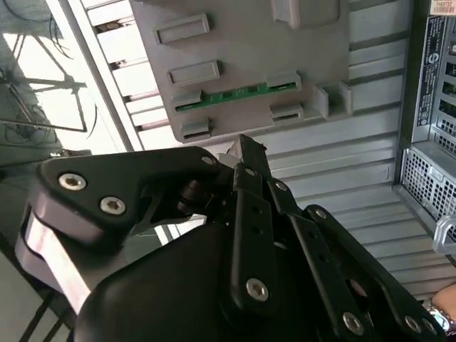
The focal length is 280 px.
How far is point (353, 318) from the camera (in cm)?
7.0
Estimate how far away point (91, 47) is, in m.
0.31
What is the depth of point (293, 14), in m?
0.17
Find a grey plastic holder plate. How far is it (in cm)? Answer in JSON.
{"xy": [209, 46], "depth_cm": 30.4}
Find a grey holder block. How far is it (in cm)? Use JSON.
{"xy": [195, 25], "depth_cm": 28.5}
